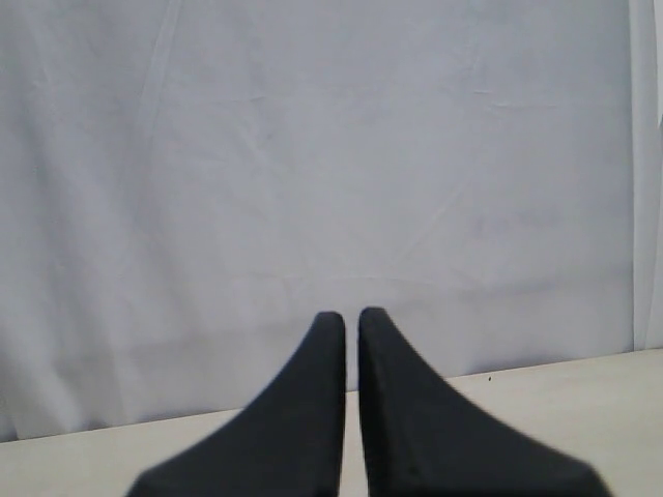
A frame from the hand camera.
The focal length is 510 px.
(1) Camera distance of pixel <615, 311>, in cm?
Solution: That's 71.3 cm.
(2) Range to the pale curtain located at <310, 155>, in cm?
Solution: Roughly 69.3 cm.
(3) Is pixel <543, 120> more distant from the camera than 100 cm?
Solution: No.
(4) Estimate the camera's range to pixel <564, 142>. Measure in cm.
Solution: Estimated at 66.9 cm.
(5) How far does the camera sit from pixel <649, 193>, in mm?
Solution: About 672 mm from the camera.
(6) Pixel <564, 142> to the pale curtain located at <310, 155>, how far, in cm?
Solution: That's roughly 33.2 cm.
